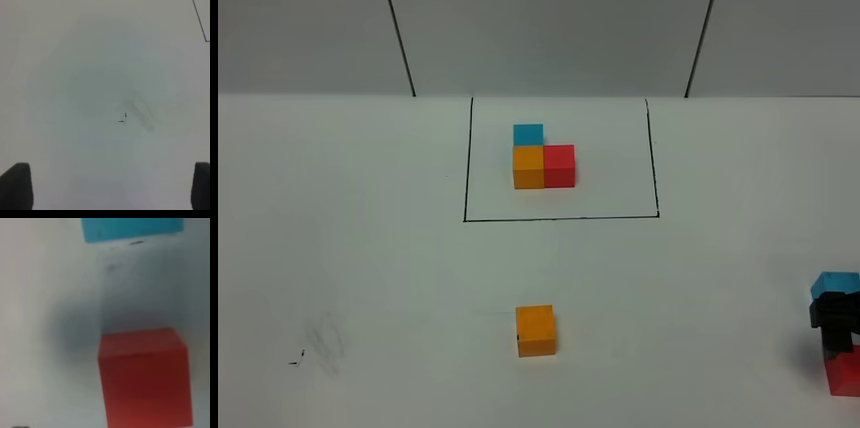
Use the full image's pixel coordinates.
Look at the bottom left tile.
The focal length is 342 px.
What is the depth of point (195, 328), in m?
0.192
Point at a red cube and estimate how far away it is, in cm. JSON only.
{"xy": [145, 381], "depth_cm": 15.4}
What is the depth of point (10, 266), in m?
0.176
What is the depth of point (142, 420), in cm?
15.9
